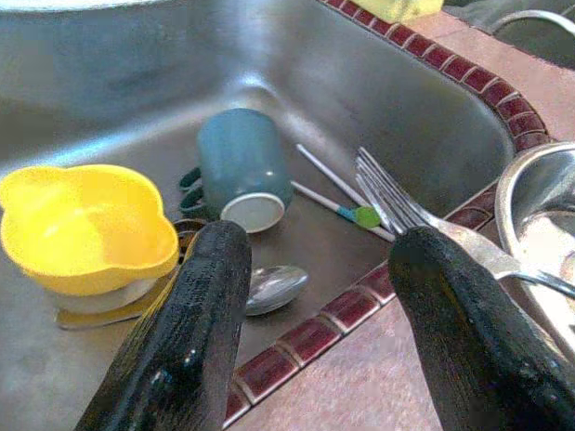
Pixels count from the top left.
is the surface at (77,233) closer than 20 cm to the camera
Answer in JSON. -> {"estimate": false}
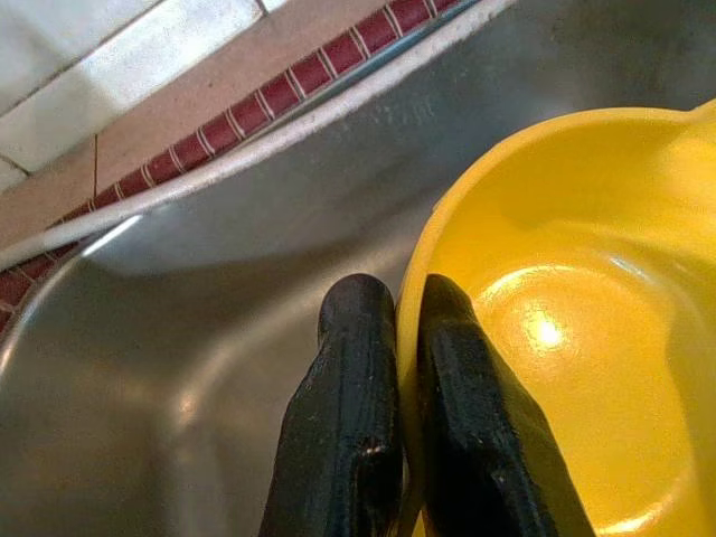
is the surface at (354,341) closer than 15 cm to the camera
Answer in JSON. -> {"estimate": true}
